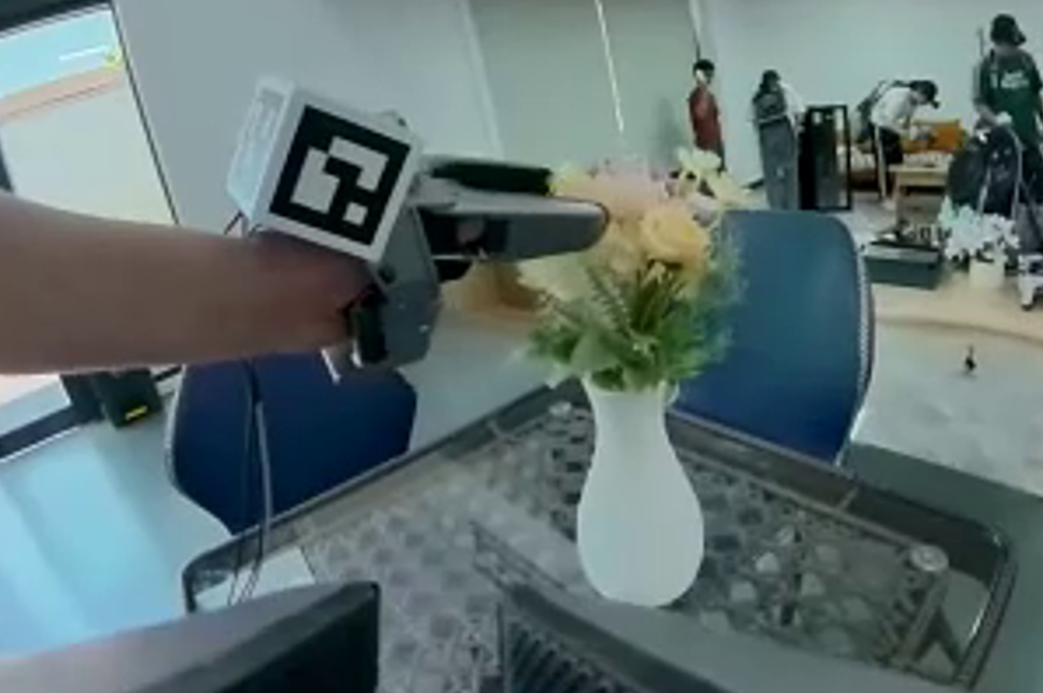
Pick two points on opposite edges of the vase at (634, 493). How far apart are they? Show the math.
Actual size ≈ 8.6 cm
Opposite edges: (582, 493), (694, 493)
Size in pixels = 694 − 582 = 112 px
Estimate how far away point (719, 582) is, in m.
0.42
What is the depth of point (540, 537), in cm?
53.5
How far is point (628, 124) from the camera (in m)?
4.91
